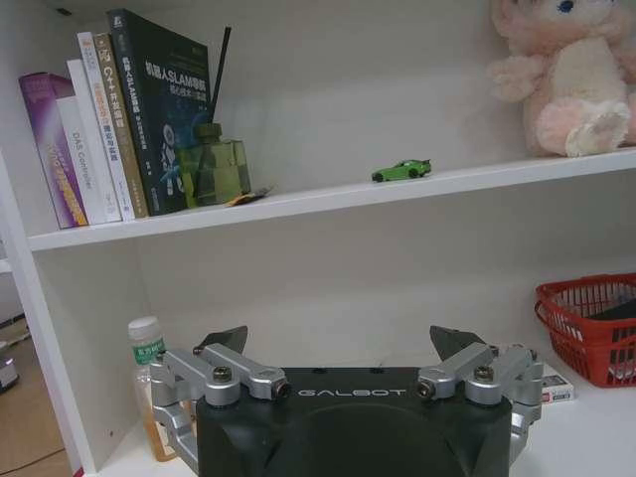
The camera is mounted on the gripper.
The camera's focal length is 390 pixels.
Need depth of the small green car near x=401, y=171 from the camera. Use a full sentence.
The depth of the small green car near x=401, y=171 is 52.5 centimeters.
Need depth of the surface at x=114, y=193 from the camera. Tell me briefly.
The depth of the surface at x=114, y=193 is 52.5 centimeters.
Need depth of the surface at x=433, y=28 from the camera. Tell me briefly.
The depth of the surface at x=433, y=28 is 63.4 centimeters.
Need depth of the surface at x=184, y=292 from the camera. Tell me briefly.
The depth of the surface at x=184, y=292 is 74.8 centimeters.
Need depth of the surface at x=554, y=23 from the camera. Tell me briefly.
The depth of the surface at x=554, y=23 is 54.1 centimeters.
Need depth of the surface at x=353, y=127 from the camera. Tell me briefly.
The depth of the surface at x=353, y=127 is 67.3 centimeters.
Depth of the surface at x=597, y=224 from the viewer? Use a full sentence.
The surface at x=597, y=224 has a depth from the camera of 68.6 centimeters.
Estimate the distance that separates the small green car near x=401, y=171 and the surface at x=433, y=28. Use a full sentence.
The distance of the small green car near x=401, y=171 from the surface at x=433, y=28 is about 28.8 centimeters.
